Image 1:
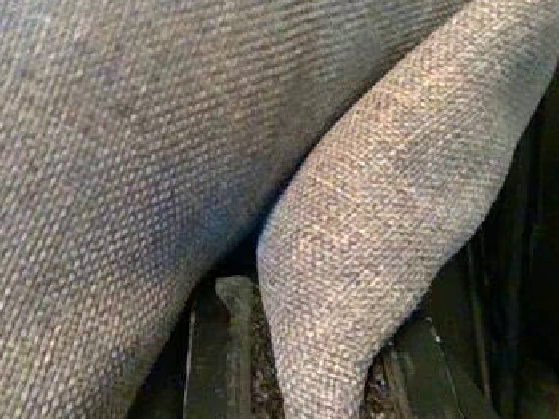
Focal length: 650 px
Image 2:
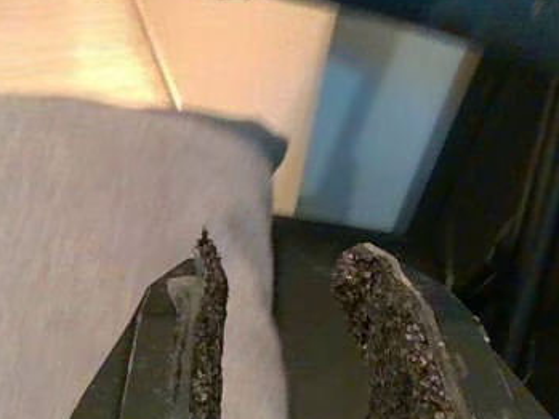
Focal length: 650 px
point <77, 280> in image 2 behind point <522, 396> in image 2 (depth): 22.3 cm
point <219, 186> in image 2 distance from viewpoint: 37.9 cm
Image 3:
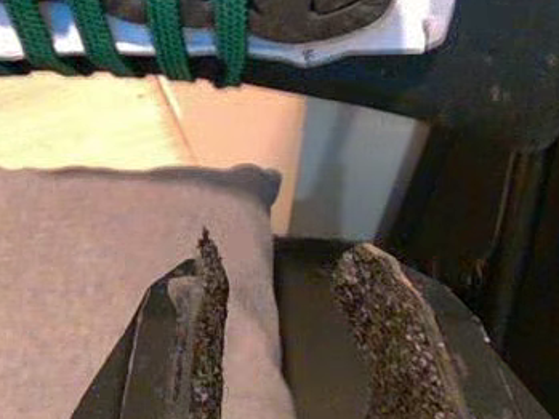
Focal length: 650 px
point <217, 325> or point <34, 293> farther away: point <34, 293>
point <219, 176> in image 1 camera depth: 7.6 cm
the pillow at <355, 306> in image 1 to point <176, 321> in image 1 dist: 2.1 cm
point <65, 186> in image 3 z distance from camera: 45.3 cm
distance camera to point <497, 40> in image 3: 30.6 cm
